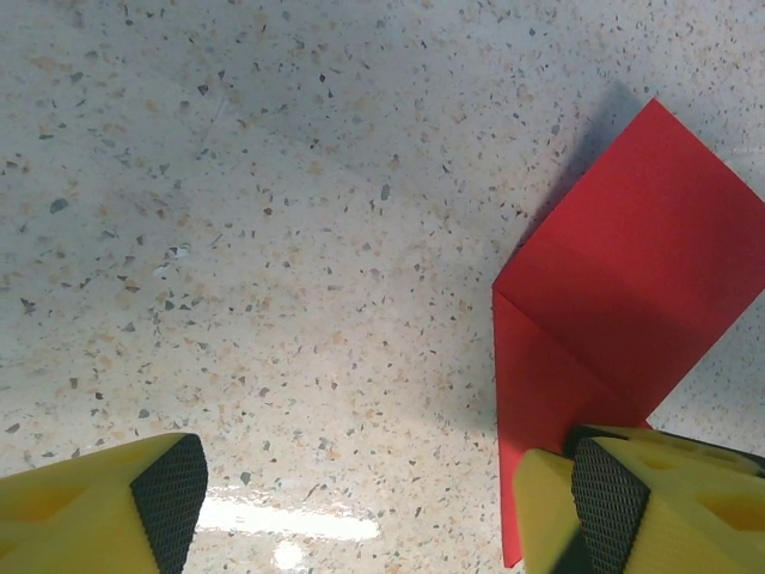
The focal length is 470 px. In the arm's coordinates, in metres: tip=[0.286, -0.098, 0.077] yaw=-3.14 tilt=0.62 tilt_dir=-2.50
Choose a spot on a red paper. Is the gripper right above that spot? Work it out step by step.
Red paper: at (643, 266)
Where the gripper would land: (287, 369)
Offset right in the image ≈ 0.152 m
Offset up in the image ≈ 0.030 m
Image right, in the arm's axes = (cos(yaw), sin(yaw)) = (cos(-3.14), sin(-3.14)) = (-1.000, -0.002)
Image up, in the arm's axes = (-sin(yaw), cos(yaw)) = (0.002, -1.000)
Move = offset right × image right + offset up × image up = 0.152 × (-1.000, -0.002) + 0.030 × (0.002, -1.000) = (-0.152, -0.030) m
New position = tip + move = (0.286, -0.098) + (-0.152, -0.030) = (0.134, -0.128) m
Length of the move = √((-0.152)² + (-0.030)²) = 0.155 m
Lined up (within 0.02 m)? 0.155 ≥ 0.02, so no
